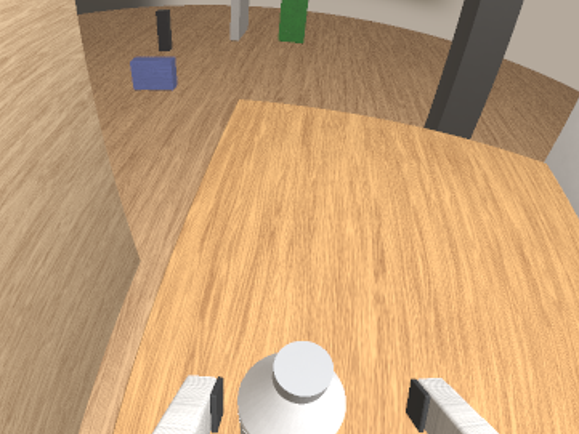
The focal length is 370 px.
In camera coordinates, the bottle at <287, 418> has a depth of 0.176 m.
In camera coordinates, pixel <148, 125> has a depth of 1.809 m.
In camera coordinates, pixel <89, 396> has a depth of 0.825 m.
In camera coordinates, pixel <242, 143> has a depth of 0.620 m.
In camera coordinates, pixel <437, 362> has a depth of 0.362 m.
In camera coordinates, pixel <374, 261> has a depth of 0.458 m.
